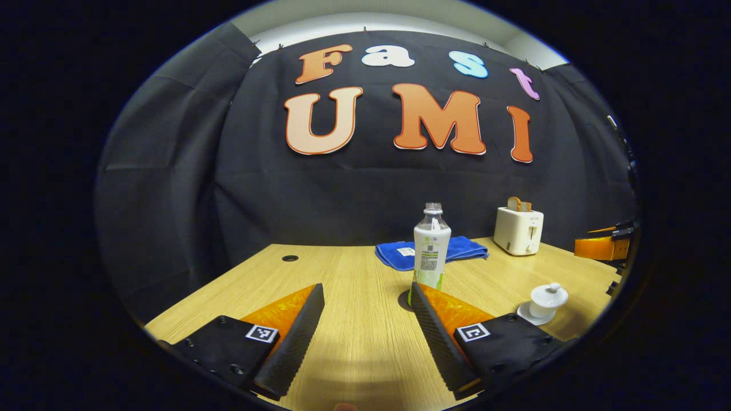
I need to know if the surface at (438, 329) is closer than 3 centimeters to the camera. No.
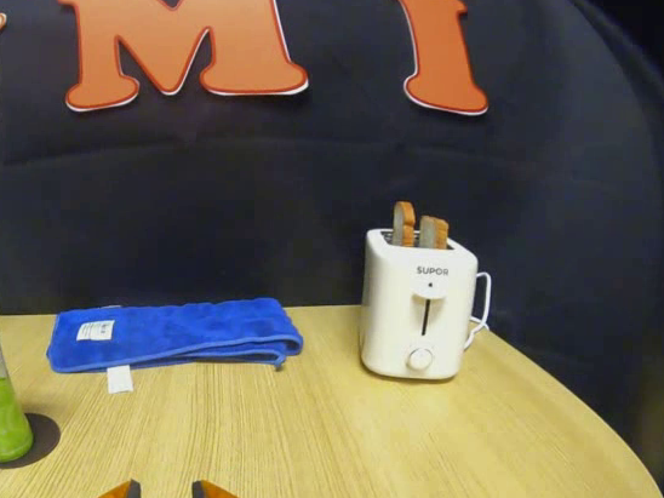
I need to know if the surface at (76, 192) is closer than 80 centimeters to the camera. Yes.
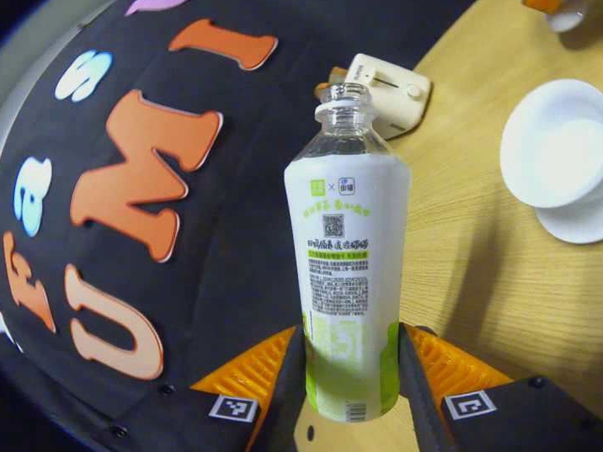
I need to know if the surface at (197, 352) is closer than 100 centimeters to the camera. Yes.
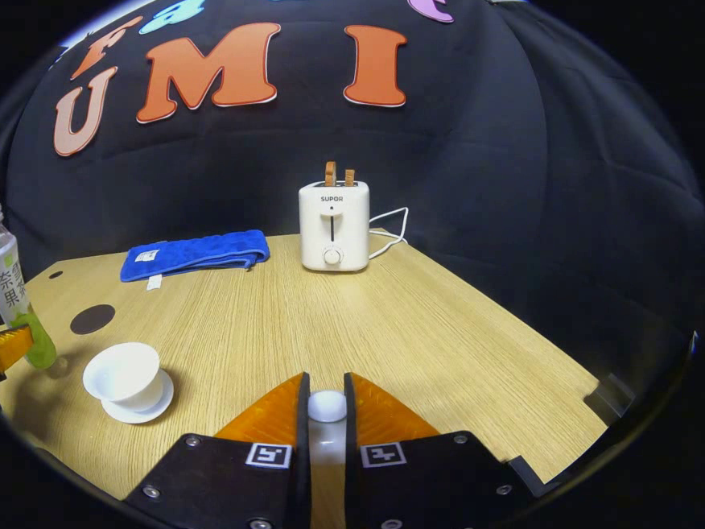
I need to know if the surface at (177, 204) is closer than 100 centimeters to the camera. Yes.
